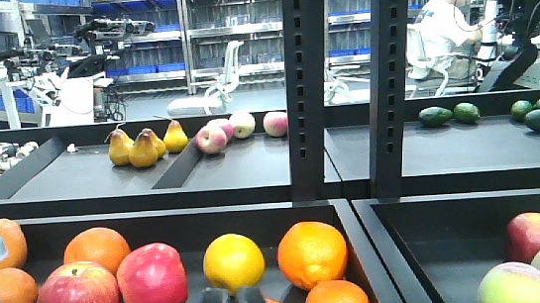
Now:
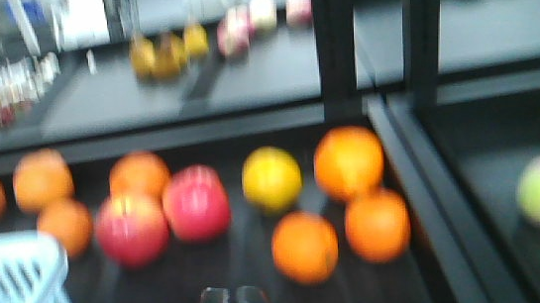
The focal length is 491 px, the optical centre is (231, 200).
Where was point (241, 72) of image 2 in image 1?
[215, 170]
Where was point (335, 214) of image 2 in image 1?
out of view
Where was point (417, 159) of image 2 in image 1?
[380, 253]
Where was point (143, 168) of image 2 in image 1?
[102, 237]
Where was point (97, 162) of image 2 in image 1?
[55, 234]
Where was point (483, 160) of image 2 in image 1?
[444, 265]
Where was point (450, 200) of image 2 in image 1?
[412, 292]
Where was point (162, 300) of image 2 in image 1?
out of view
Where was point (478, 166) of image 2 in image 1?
[438, 273]
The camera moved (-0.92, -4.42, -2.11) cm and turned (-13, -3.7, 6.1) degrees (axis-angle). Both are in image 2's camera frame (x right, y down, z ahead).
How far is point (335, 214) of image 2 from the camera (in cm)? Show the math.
In image 1: out of view, so can't triangulate
Estimated depth ≈ 67.0 cm
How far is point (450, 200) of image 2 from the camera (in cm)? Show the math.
In image 1: (412, 292)
Lens distortion: small
With the camera's turn undone = (412, 292) rotated by (13, 3.7, -6.1) degrees = (450, 159)
Parallax in y = 159 - 200 = -41 px
Pixels from centre = 159 - 200 = -41 px
Depth = (focal length × move down - pixels from centre × move ahead) / parallax = (491 × (-4.42) - (-41) × (-2.11)) / (-41) = (-2170.22 - 86.51) / (-41) = -2256.73 / (-41) = 55.0 cm
